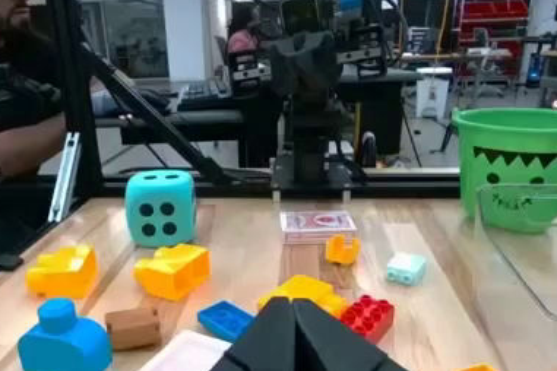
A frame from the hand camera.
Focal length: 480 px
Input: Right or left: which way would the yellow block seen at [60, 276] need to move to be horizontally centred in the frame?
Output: right
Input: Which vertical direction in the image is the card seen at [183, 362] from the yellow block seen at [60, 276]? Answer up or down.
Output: down
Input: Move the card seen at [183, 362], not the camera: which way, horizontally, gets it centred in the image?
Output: right
